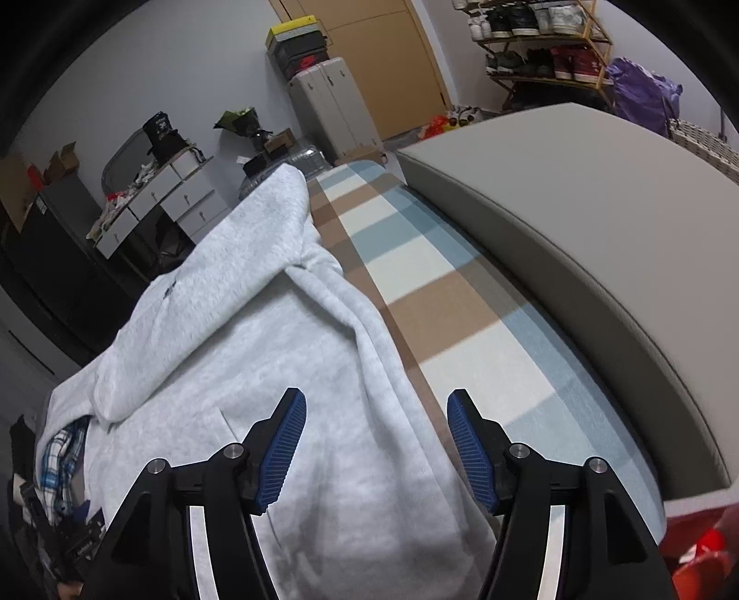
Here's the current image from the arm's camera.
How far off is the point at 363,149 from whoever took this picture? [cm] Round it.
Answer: 136cm
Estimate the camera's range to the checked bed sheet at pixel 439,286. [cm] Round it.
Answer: 23cm
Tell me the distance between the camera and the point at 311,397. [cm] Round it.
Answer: 19cm
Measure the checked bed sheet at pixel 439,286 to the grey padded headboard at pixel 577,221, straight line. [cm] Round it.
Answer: 12cm
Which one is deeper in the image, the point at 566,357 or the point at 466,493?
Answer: The point at 566,357
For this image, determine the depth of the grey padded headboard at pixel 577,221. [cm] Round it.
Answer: 15cm
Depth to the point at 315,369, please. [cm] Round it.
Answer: 19cm
